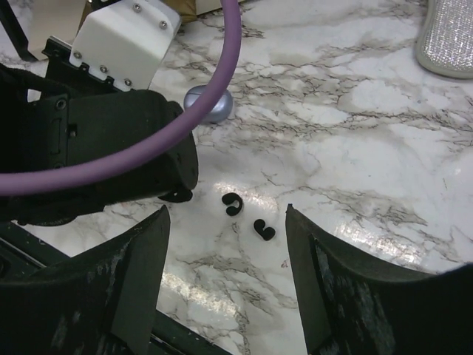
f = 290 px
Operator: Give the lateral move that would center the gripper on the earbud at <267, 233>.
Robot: right by 1.5 inches
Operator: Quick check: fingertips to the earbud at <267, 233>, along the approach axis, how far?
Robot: 3.1 inches
